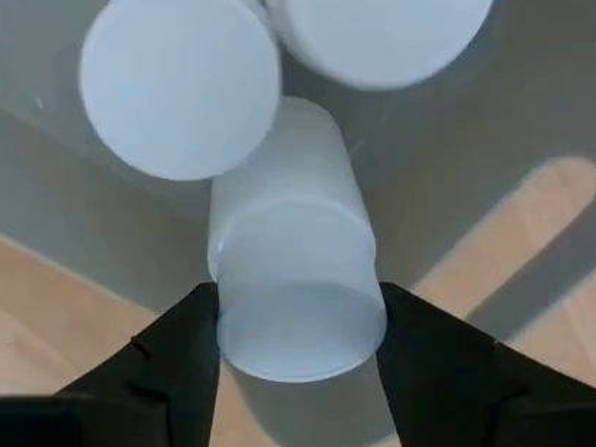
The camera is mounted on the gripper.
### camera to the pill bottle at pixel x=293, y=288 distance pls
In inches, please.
~3.4 in

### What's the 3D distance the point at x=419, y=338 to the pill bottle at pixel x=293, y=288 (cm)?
~2.3 cm

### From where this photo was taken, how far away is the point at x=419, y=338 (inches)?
~3.2 in

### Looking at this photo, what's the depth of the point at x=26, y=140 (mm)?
~139 mm

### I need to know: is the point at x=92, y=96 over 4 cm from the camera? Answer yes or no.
Yes

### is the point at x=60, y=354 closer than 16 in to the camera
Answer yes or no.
Yes

